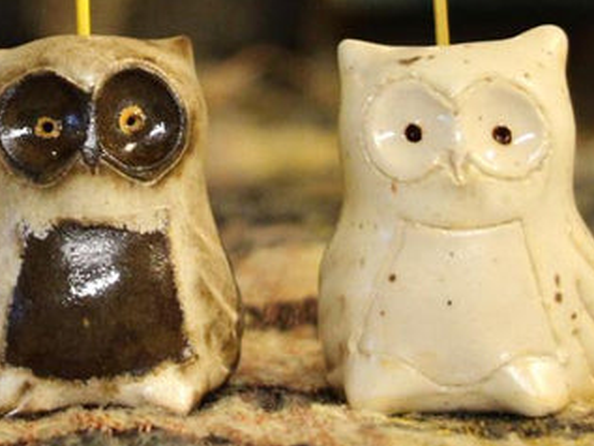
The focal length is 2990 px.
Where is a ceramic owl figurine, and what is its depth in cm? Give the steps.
Pixel: (461, 233)
Opposite edges: (450, 45), (473, 409)
Span in the image = √((473 − 450)² + (409 − 45)²) = 365 px
Physical span ≈ 3.6 cm
Depth = focal length × physical span / span in the image = 2990 × 3.6 / 365 = 29.5 cm
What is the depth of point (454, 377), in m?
0.299
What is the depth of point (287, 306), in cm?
34.1
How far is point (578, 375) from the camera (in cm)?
30.3
